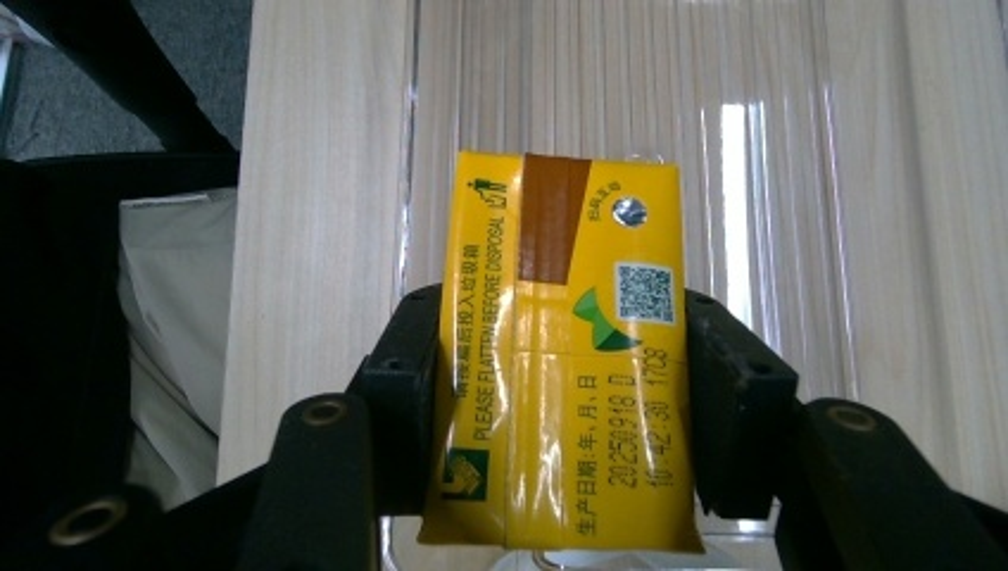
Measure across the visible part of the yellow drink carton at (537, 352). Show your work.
True span ≈ 3.6 cm
Endpoints: (444, 348), (686, 359)
Span in the image = √((686 − 444)² + (359 − 348)²) = 242 px
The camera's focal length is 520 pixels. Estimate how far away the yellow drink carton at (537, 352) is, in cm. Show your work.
Depth = focal length × true span / span in the image = 520 × 3.6 / 242 = 7.7 cm
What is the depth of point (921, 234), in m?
0.197
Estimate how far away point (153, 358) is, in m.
0.296
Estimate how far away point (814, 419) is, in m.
0.064
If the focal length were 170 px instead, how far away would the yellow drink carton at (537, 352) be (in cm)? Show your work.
Depth = focal length × true span / span in the image = 170 × 3.6 / 242 = 2.5 cm
